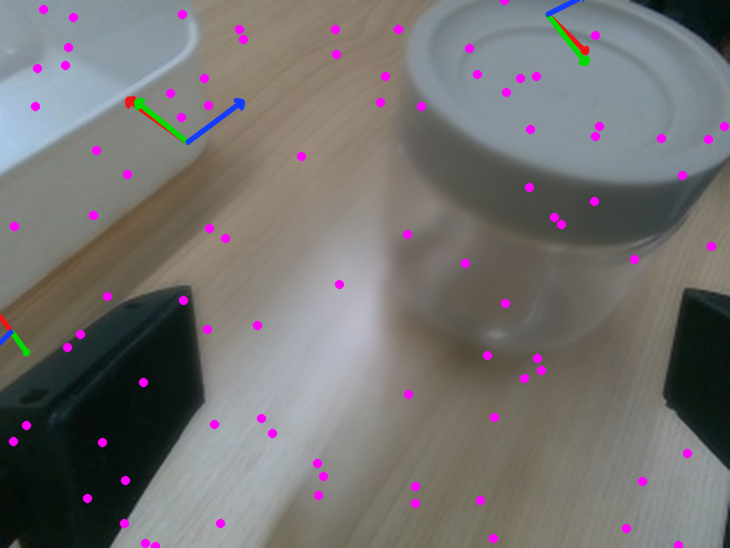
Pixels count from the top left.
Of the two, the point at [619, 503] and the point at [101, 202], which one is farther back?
the point at [101, 202]

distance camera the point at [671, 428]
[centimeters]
15.1 centimeters

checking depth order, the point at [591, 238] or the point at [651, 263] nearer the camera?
the point at [591, 238]

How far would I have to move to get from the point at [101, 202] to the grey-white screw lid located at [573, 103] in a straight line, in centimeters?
15.1 centimeters

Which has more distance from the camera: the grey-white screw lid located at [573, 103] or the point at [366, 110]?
the point at [366, 110]

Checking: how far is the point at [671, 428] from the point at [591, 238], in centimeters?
8.5 centimeters

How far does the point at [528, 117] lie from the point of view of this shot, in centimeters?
11.6 centimeters

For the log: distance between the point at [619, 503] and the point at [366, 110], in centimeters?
19.3 centimeters

